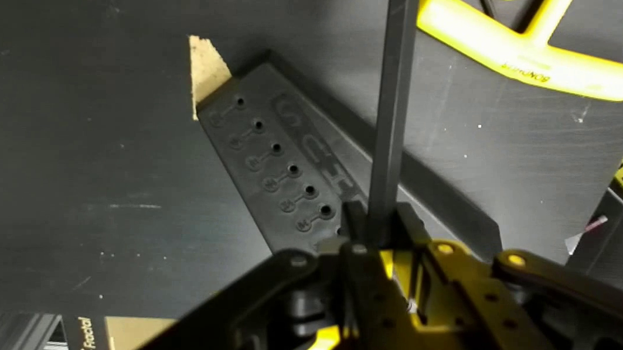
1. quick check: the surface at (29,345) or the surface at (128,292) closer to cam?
The surface at (128,292)
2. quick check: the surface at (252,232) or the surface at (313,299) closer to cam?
The surface at (313,299)
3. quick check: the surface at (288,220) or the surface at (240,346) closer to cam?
The surface at (240,346)
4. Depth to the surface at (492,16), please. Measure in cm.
23.0 centimeters
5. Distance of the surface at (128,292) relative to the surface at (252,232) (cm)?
11.4 centimeters
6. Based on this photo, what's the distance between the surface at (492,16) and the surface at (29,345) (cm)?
45.6 centimeters
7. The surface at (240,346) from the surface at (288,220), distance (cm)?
12.8 centimeters
